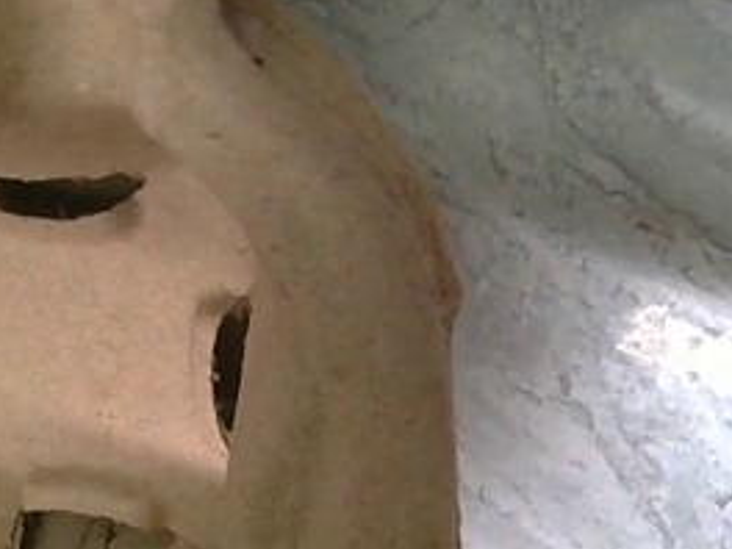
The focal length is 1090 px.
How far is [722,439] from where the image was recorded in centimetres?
13.1

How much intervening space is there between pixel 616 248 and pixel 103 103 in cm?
6.6

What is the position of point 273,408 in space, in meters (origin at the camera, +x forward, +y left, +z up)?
(0.084, 0.007, -0.010)

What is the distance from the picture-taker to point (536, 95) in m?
0.122

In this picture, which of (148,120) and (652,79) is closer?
(148,120)

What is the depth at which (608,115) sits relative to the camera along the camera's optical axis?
0.120 metres

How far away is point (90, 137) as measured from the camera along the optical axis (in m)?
0.091

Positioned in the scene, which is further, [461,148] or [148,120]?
[461,148]

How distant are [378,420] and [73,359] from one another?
6.6 cm

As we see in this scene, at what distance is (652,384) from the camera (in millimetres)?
131

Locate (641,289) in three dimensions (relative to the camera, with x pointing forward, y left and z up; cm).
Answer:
(12.7, -3.1, -0.2)

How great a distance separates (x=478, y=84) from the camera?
0.124m

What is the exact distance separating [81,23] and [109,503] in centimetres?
7.5

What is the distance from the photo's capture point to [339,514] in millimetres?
84

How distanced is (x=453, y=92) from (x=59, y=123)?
53 millimetres

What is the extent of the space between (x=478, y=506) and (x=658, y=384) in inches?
1.23

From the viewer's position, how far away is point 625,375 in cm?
13.2

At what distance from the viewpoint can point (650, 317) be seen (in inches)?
5.03

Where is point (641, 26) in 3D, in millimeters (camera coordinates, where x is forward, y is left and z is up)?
(115, -29, 26)

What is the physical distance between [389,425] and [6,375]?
75 mm
